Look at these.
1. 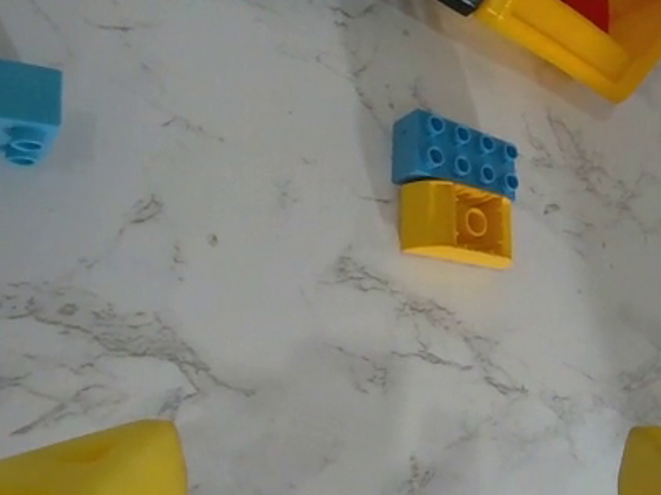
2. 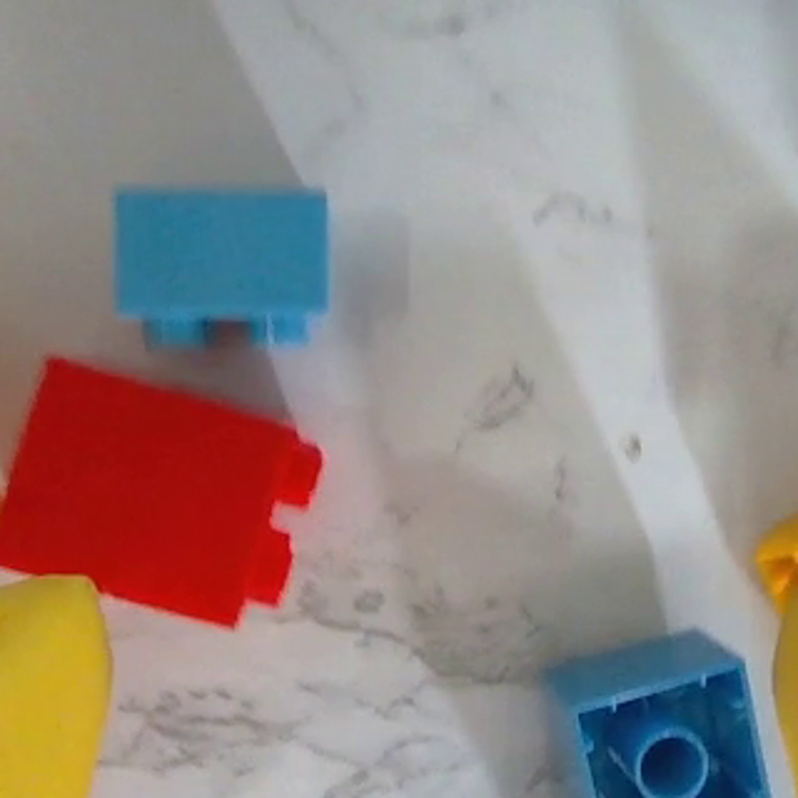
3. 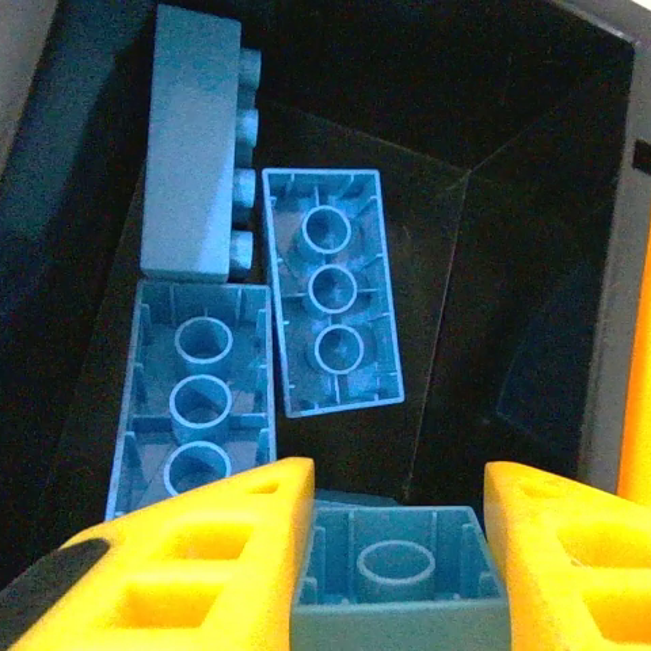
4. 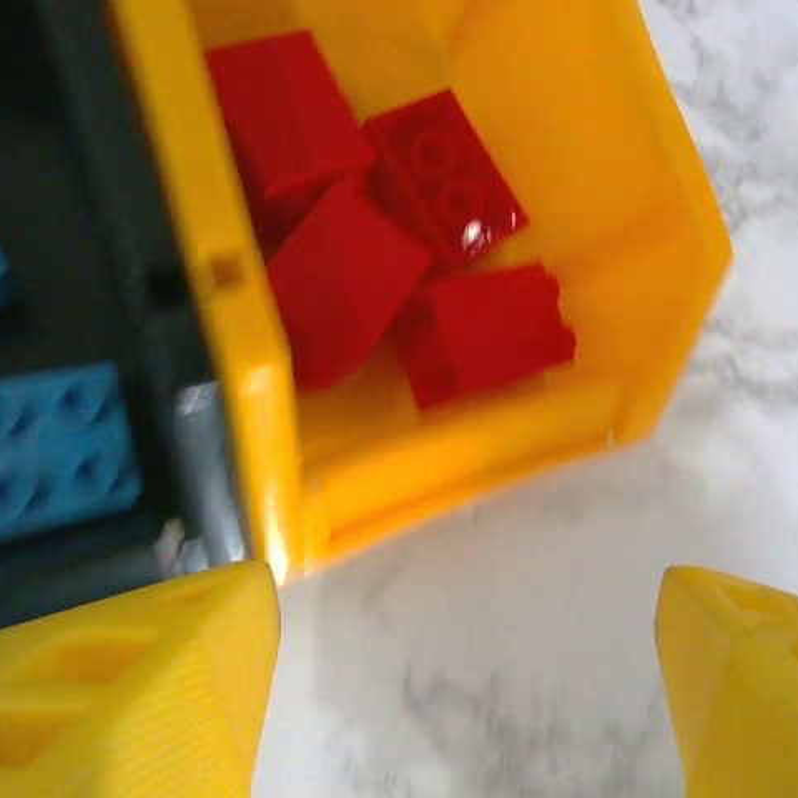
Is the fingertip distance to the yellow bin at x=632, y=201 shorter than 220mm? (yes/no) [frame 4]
Yes

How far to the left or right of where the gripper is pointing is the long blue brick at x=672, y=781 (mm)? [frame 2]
Right 39mm

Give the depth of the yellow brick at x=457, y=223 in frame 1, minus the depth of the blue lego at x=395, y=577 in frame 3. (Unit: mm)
213mm

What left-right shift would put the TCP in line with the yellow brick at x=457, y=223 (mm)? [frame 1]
Right 24mm

